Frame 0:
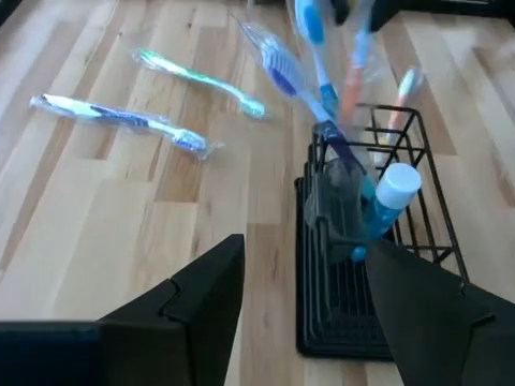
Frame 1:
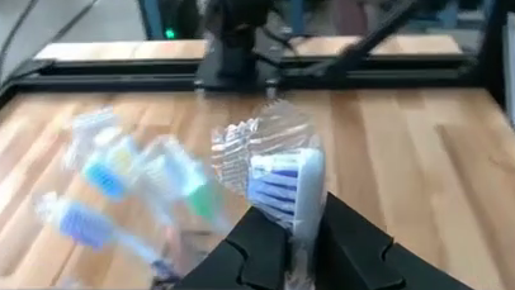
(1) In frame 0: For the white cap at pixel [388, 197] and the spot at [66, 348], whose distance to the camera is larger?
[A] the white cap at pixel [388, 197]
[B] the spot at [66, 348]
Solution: A
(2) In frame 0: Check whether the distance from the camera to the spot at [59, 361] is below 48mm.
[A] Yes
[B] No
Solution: A
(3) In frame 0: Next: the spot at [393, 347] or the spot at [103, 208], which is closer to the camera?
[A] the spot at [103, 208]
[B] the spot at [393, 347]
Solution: B
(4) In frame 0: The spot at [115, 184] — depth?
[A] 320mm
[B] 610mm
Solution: A
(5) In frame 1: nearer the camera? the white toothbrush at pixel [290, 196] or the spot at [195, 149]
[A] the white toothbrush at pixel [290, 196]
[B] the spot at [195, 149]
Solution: A
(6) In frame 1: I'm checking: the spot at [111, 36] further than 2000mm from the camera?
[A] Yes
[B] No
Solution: A
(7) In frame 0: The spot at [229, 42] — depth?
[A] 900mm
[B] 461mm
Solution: B
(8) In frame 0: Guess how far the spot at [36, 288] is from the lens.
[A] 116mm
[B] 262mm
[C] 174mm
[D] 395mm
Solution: B
